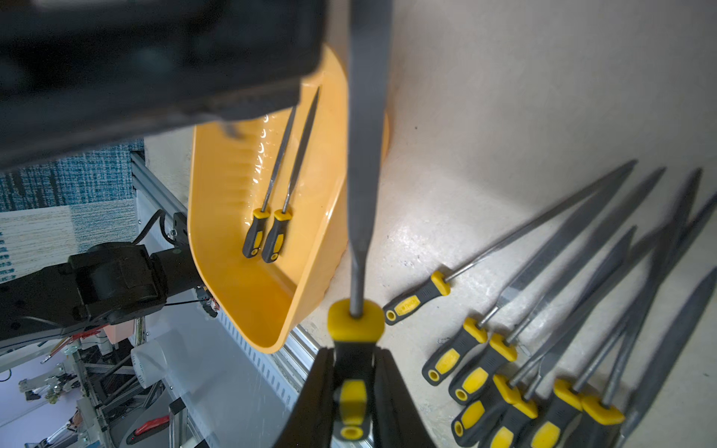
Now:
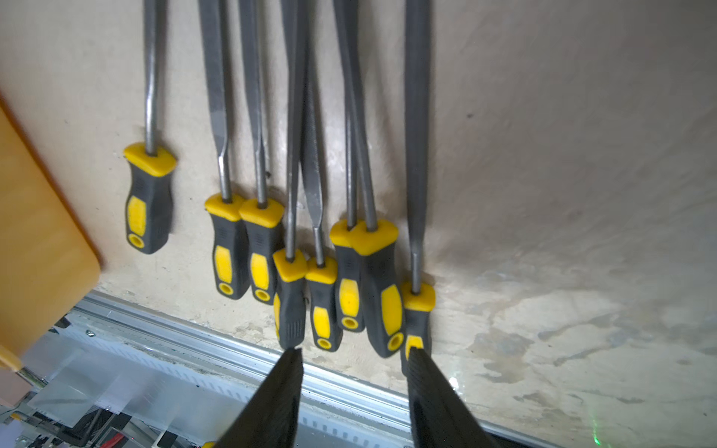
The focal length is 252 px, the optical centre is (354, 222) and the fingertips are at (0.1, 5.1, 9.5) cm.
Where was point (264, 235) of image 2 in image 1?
[498, 361]
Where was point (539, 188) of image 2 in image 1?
out of view
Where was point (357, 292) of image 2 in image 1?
[558, 437]
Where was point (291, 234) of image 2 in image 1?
[523, 372]
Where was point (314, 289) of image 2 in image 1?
[513, 415]
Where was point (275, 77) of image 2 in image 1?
[565, 291]
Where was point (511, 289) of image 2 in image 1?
out of view
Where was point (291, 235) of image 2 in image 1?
[523, 373]
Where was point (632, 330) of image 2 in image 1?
out of view
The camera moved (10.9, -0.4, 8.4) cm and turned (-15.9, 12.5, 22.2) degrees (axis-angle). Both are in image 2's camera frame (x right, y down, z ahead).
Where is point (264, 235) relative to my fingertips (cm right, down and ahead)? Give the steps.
Same point in image 1: (498, 361)
Lens distortion: small
Corrected for the turn = (498, 361) rotated by (15.9, -12.5, -22.2) degrees = (447, 230)
Parallax in x = 447 - 264 = 183 px
Pixels from centre = 447 - 354 = 93 px
Depth = (focal length * move right - pixels from centre * move ahead) / parallax = (252 * 10.9 - 93 * 8.4) / 183 = (2746.8 - 781.2) / 183 = 1965.6 / 183 = 10.7 cm
Right of the camera = (x - centre x) * depth / focal length = (264 - 354) * 10.7 / 252 = -3.8 cm
Down from the camera = (y - centre y) * depth / focal length = (235 - 222) * 10.7 / 252 = 0.6 cm
From the fingertips = (right, down, depth) - fingertips = (-3.8, 0.6, 10.7) - (0.1, 5.1, 9.5) = (-3.9, -4.5, 1.2) cm
Between the fingers? no
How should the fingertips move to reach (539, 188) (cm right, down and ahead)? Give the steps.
Same point in image 1: out of view, so can't triangulate
Depth ~ 8.0 cm
Right of the camera = (x - centre x) * depth / focal length = (539 - 354) * 8.0 / 252 = 5.9 cm
Down from the camera = (y - centre y) * depth / focal length = (188 - 222) * 8.0 / 252 = -1.1 cm
From the fingertips = (right, down, depth) - fingertips = (5.9, -1.1, 8.0) - (0.1, 5.1, 9.5) = (5.8, -6.2, -1.5) cm
Between the fingers? no
